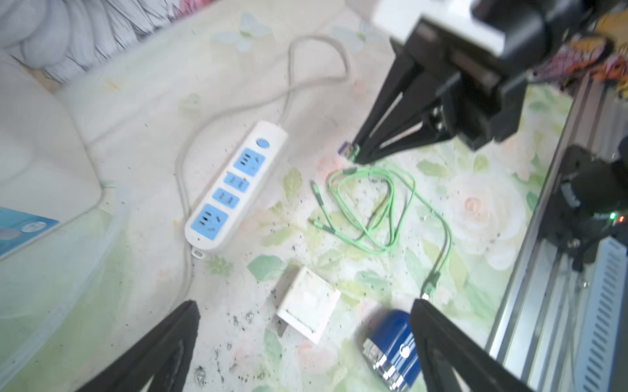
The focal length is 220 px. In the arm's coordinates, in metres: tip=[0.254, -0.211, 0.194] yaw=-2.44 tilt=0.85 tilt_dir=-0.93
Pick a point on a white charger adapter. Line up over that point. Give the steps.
White charger adapter: pixel (309, 305)
Going straight down, the gripper lands at: (297, 296)
Offset right in the image ≈ 0.014 m
Offset up in the image ≈ -0.009 m
Image right, in the arm's axes = (cos(yaw), sin(yaw)) = (cos(-2.44), sin(-2.44)) = (-0.764, -0.645)
Image up, in the arm's axes = (-sin(yaw), cos(yaw)) = (0.645, -0.764)
Move = offset right × image right + offset up × image up = 0.014 × (-0.764, -0.645) + (-0.009) × (0.645, -0.764) = (-0.017, -0.002) m
Target = tip + move = (0.254, -0.211) + (-0.017, -0.002) = (0.237, -0.213) m
Distance to move = √((-0.017)² + (-0.002)²) = 0.017 m
Lined up before moving (within 0.02 m)? 0.017 < 0.02, so yes
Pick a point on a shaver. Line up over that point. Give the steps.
Shaver: pixel (390, 346)
Going straight down, the gripper lands at: (297, 296)
Offset right in the image ≈ 0.098 m
Offset up in the image ≈ -0.045 m
Image right, in the arm's axes = (cos(yaw), sin(yaw)) = (cos(-2.44), sin(-2.44)) = (-0.764, -0.645)
Image up, in the arm's axes = (-sin(yaw), cos(yaw)) = (0.645, -0.764)
Move = offset right × image right + offset up × image up = 0.098 × (-0.764, -0.645) + (-0.045) × (0.645, -0.764) = (-0.104, -0.029) m
Target = tip + move = (0.254, -0.211) + (-0.104, -0.029) = (0.150, -0.240) m
Distance to move = √((-0.104)² + (-0.029)²) = 0.108 m
Lined up before moving (within 0.02 m)? 0.108 ≥ 0.02, so no
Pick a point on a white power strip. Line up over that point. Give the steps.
White power strip: pixel (238, 185)
Going straight down, the gripper lands at: (297, 296)
Offset right in the image ≈ -0.079 m
Offset up in the image ≈ 0.126 m
Image right, in the arm's axes = (cos(yaw), sin(yaw)) = (cos(-2.44), sin(-2.44)) = (-0.764, -0.645)
Image up, in the arm's axes = (-sin(yaw), cos(yaw)) = (0.645, -0.764)
Move = offset right × image right + offset up × image up = -0.079 × (-0.764, -0.645) + 0.126 × (0.645, -0.764) = (0.142, -0.045) m
Target = tip + move = (0.254, -0.211) + (0.142, -0.045) = (0.396, -0.256) m
Distance to move = √(0.142² + (-0.045)²) = 0.149 m
Lined up before moving (within 0.02 m)? 0.149 ≥ 0.02, so no
